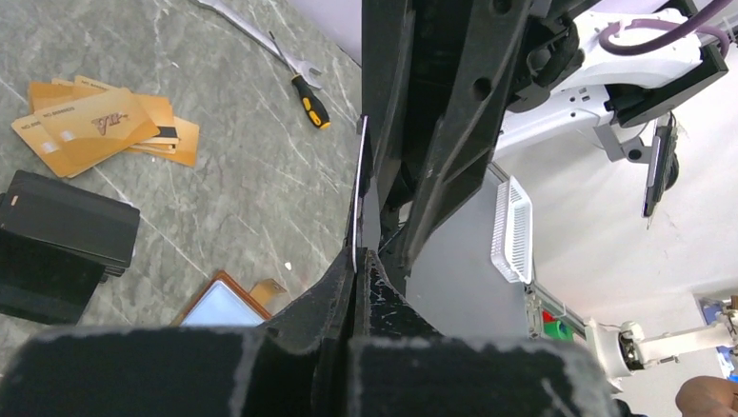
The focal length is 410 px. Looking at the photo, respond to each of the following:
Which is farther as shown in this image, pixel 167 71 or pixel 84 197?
pixel 167 71

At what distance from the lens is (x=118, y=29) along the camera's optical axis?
0.438 metres

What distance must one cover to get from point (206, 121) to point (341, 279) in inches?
16.74

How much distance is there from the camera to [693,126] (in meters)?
1.068

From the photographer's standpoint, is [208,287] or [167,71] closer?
[208,287]

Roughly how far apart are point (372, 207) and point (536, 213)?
56.71 inches

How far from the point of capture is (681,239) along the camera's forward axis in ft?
5.129

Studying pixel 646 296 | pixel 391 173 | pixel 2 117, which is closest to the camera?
pixel 391 173

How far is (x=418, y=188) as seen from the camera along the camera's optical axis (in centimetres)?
16.9

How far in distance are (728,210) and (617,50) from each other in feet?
4.810

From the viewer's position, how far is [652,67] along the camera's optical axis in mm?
378

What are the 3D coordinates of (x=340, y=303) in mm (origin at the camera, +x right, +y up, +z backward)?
(-6, -21, -93)

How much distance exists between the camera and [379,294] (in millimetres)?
97

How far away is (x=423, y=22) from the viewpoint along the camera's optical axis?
181 millimetres

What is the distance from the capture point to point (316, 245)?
52.7 cm

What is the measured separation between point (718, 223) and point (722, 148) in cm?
47.8

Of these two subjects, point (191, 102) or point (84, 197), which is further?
point (191, 102)

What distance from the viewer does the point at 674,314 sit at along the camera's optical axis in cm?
208.2

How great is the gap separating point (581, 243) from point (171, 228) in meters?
1.639

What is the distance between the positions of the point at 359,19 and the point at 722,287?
2191 millimetres

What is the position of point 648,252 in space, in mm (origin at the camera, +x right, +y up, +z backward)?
(1164, -184, -1671)

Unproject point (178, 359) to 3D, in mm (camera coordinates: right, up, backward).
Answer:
(-15, -12, -32)

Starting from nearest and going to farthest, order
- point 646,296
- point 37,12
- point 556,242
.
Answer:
point 37,12 < point 556,242 < point 646,296
